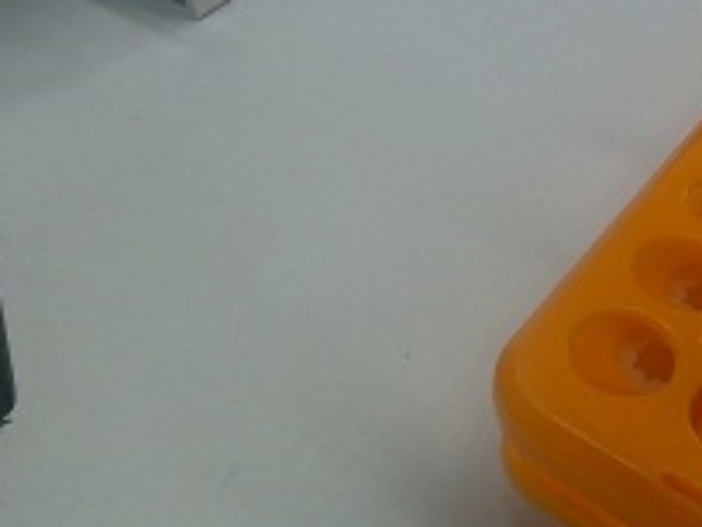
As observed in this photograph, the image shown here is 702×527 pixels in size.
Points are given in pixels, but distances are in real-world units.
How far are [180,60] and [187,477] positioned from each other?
195 millimetres

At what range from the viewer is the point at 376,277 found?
0.219 m

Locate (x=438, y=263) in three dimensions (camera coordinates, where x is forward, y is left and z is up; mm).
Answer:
(219, -25, 0)

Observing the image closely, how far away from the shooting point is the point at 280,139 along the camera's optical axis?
0.268 m

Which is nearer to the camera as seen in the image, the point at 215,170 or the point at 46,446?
the point at 46,446

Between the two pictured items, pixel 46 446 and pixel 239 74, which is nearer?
pixel 46 446

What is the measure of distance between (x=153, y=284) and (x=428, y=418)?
0.318ft

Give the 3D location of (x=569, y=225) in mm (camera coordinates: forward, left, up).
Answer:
(221, -63, 11)

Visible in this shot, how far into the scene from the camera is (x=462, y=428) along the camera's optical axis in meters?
0.182

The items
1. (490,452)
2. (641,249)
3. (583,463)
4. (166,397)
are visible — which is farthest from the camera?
(166,397)

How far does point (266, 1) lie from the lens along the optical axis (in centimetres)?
33.8

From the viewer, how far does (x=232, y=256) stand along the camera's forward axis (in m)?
0.233

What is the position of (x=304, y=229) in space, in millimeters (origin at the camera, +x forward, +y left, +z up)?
(236, 15, 11)

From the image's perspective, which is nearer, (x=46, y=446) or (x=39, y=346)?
(x=46, y=446)

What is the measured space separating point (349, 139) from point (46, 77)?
15.0 centimetres

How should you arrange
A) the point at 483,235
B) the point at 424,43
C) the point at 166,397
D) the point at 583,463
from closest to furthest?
the point at 583,463 < the point at 166,397 < the point at 483,235 < the point at 424,43

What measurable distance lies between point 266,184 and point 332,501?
117mm

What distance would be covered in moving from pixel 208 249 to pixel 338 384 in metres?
0.068

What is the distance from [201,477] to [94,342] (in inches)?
2.33

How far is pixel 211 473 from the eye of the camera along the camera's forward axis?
7.21 inches

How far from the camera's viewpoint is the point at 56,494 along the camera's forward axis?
18.5 centimetres

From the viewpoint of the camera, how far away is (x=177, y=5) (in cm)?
34.9

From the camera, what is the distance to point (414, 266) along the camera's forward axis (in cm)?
21.9
